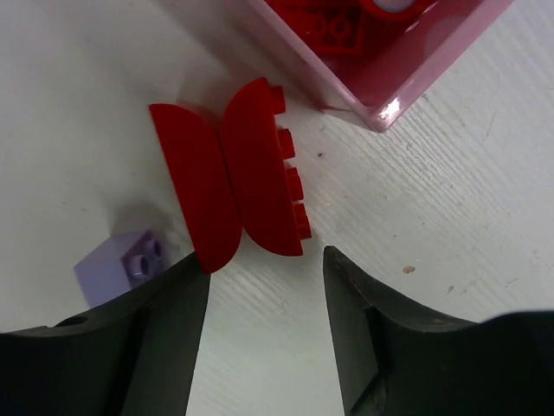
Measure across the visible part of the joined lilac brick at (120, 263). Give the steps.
True span ≈ 3.6 cm
Edges: (79, 284), (159, 244)
Span in pixels = √((159 − 79)² + (284 − 244)²) = 89 px
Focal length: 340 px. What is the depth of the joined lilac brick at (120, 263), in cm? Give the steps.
Distance from the camera = focal length × true span ÷ span in pixels = 340 × 3.6 ÷ 89 = 13.8 cm
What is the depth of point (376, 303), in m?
0.08
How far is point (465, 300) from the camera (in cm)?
16.8
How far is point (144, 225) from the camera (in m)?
0.15
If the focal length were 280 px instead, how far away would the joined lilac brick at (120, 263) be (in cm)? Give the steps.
Distance from the camera = focal length × true span ÷ span in pixels = 280 × 3.6 ÷ 89 = 11.3 cm
